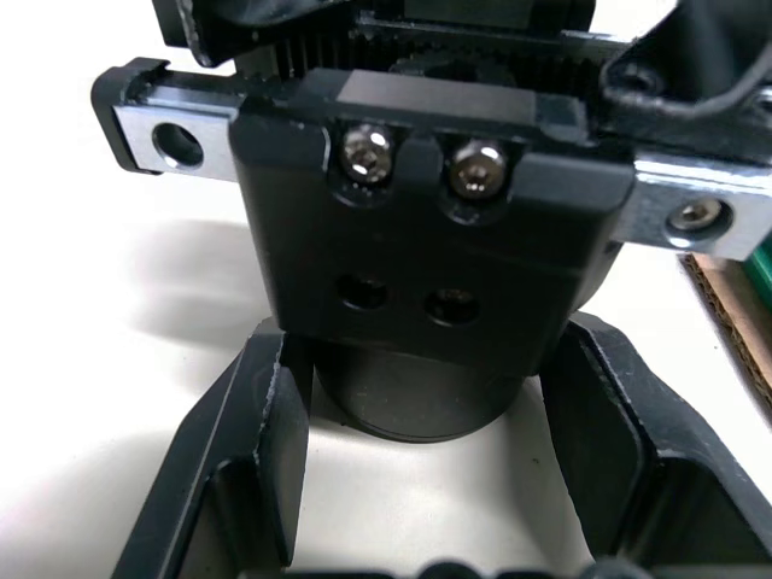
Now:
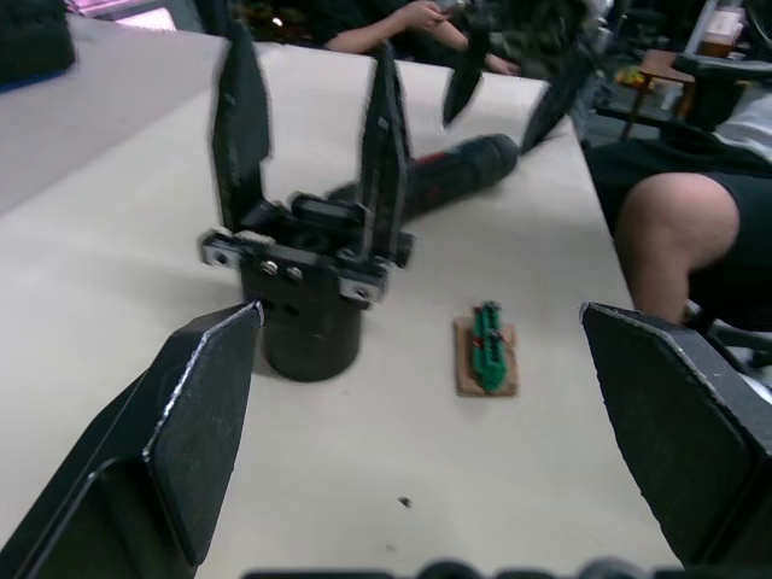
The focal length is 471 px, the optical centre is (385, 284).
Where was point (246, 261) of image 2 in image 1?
[269, 138]
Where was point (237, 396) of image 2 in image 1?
on the gripper
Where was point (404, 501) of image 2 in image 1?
out of view
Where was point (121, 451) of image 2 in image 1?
on the gripper
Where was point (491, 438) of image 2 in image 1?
out of view
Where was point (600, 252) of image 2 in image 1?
out of view
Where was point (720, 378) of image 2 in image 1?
on the gripper
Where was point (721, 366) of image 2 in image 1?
on the gripper
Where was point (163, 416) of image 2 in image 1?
on the gripper
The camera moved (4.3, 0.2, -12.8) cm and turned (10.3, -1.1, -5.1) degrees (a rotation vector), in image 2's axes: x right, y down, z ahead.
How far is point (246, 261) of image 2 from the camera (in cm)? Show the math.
Match in image 1: (269, 138)
Lens distortion: small
With the camera's turn undone = (269, 138) rotated by (-10.3, 1.1, 5.1) degrees = (292, 218)
Shift in x = 292 − 246 = 46 px
Pixels from centre = 292 − 385 = -93 px
Depth = (focal length × move right − pixels from centre × move ahead) ÷ shift = (471 × 4.3 − (-93) × (-12.8)) ÷ 46 = (2025.3 − 1190.4) ÷ 46 = 834.9 ÷ 46 = 18.1 cm
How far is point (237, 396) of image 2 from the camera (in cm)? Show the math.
Match in image 1: it moves with the camera, so can't triangulate
Depth by eye ≈ 8.7 cm
